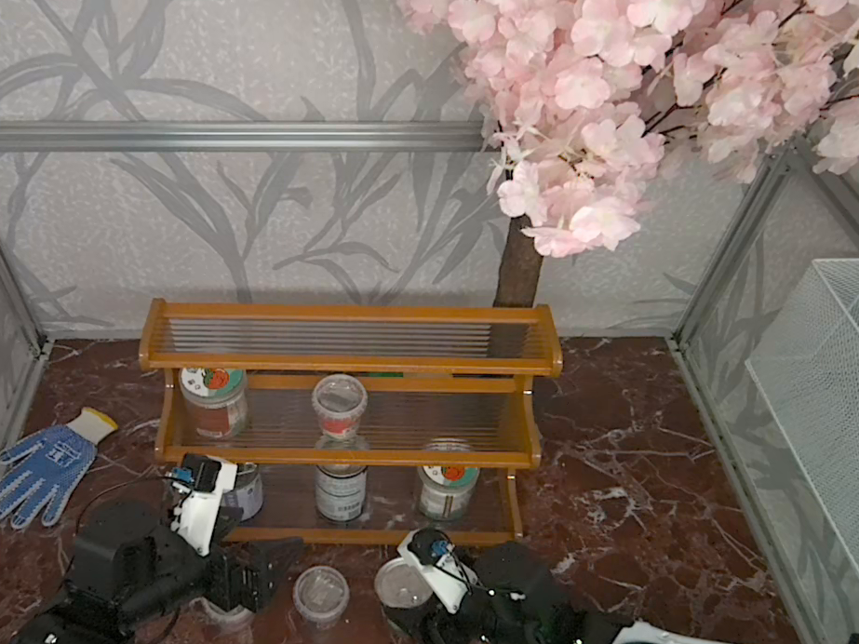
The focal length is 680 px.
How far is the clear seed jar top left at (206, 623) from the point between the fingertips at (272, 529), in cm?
23.9
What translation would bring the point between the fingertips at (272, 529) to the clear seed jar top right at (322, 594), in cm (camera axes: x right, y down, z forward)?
5.3, 10.5, 12.0
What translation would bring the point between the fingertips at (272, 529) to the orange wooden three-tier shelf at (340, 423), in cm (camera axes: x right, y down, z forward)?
7.6, -11.0, 12.8
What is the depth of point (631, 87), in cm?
60.2
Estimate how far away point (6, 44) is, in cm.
88.3
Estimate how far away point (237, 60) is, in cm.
90.9
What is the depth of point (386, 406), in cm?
86.0
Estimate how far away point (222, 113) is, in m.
0.961
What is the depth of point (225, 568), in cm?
64.2
